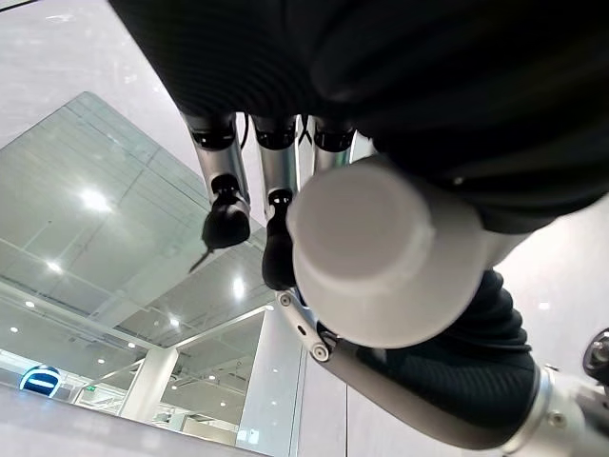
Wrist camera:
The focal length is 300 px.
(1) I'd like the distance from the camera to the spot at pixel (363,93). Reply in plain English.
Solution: The spot at pixel (363,93) has a depth from the camera of 0.061 m.
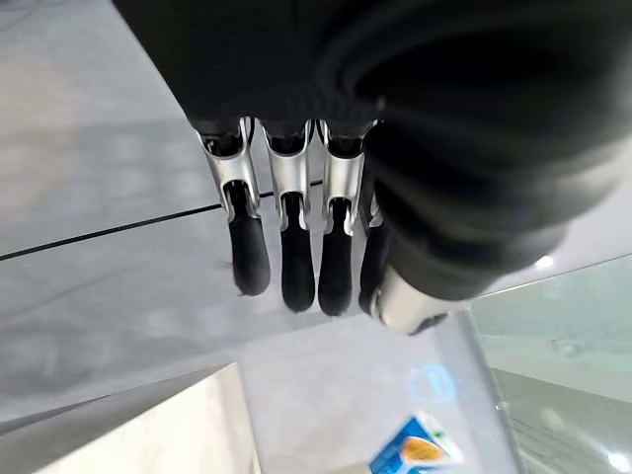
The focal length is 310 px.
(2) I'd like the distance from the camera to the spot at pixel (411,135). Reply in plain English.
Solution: The spot at pixel (411,135) has a depth from the camera of 0.060 m.
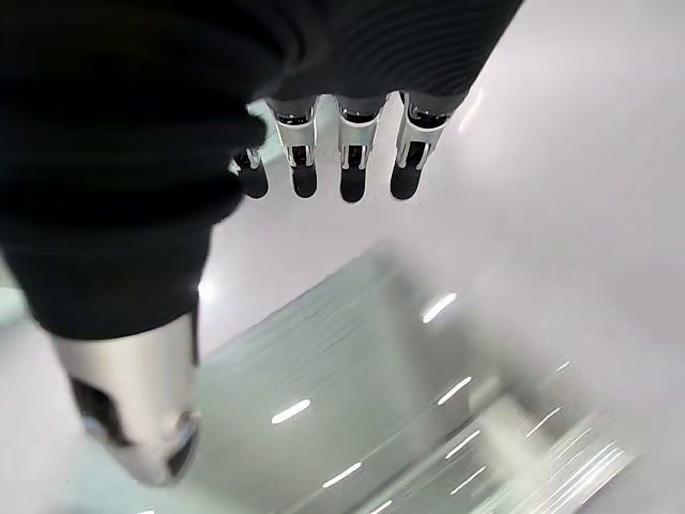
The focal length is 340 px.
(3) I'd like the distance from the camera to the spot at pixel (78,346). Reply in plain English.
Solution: The spot at pixel (78,346) has a depth from the camera of 0.062 m.
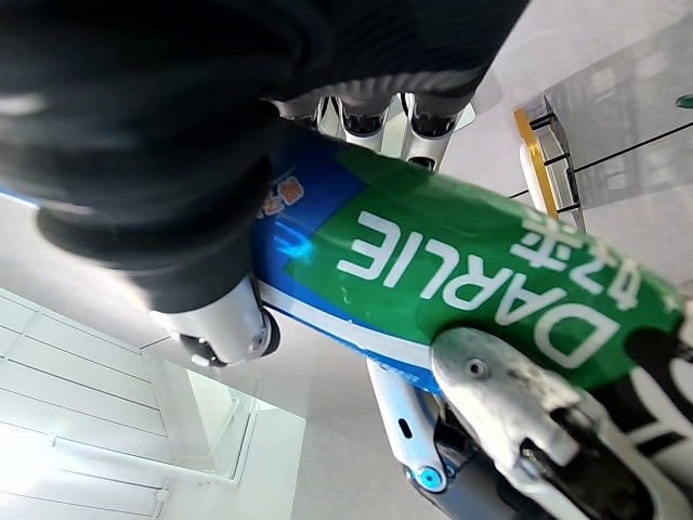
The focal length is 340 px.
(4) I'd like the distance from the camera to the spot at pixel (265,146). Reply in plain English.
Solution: The spot at pixel (265,146) has a depth from the camera of 0.071 m.
